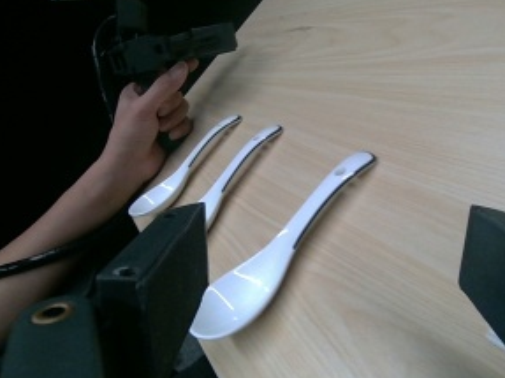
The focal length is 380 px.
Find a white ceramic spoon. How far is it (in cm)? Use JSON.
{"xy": [153, 203], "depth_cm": 34.1}
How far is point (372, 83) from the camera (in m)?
0.259
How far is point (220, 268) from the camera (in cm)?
25.1
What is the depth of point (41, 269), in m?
0.368
